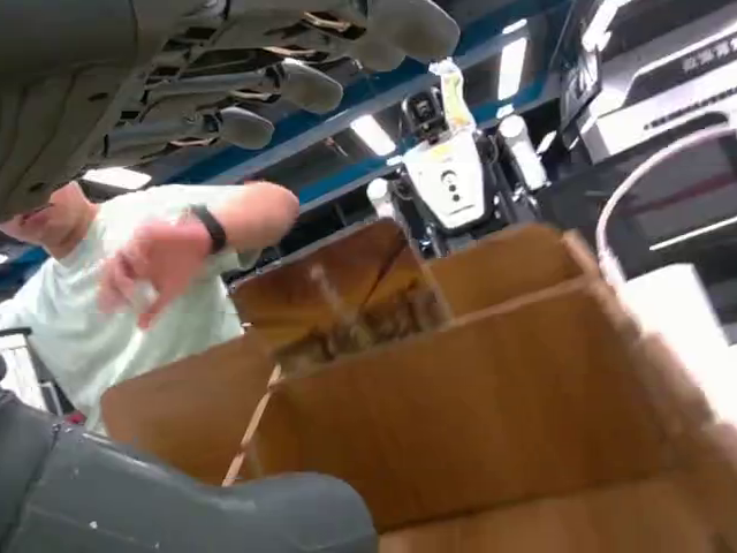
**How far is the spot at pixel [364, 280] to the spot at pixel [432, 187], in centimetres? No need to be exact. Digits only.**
217

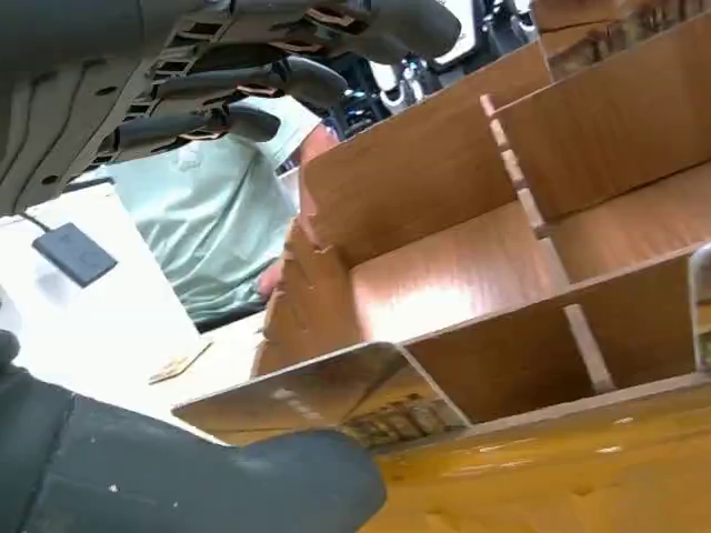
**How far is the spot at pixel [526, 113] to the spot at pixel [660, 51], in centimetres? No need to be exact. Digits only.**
5

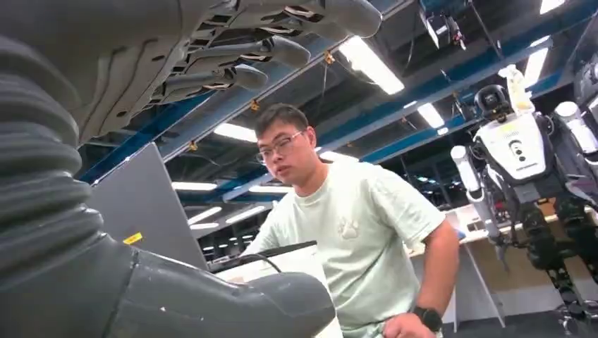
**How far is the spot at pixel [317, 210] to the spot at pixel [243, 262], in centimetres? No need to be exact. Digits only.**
48

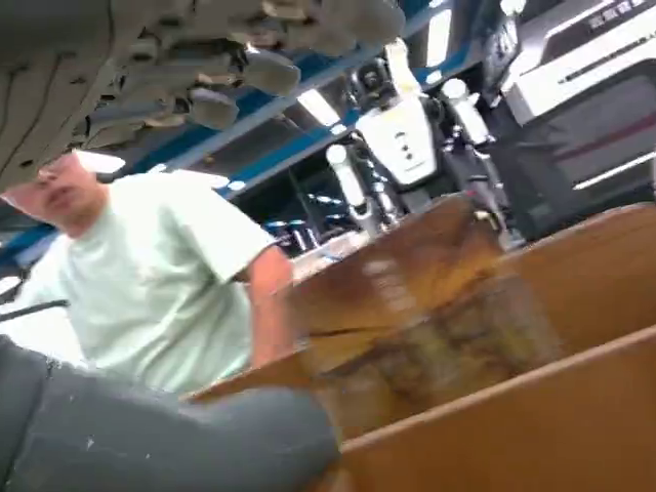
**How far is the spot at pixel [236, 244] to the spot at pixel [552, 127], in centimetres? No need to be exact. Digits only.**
107

